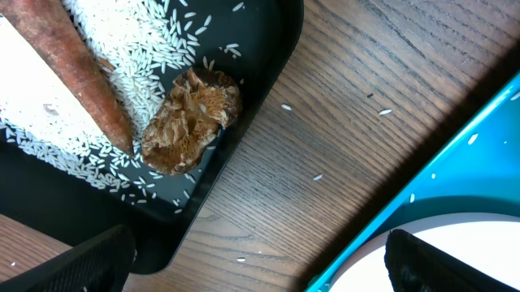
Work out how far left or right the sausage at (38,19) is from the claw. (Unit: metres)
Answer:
0.107 left
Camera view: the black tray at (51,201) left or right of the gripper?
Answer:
left
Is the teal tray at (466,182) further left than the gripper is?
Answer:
nope
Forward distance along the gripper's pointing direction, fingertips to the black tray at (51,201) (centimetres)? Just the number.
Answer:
6.8
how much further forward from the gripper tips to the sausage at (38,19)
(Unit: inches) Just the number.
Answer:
2.8
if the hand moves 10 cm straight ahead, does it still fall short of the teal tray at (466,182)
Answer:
nope
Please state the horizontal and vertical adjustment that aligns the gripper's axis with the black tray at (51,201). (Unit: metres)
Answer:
0.138 left, then 0.036 down
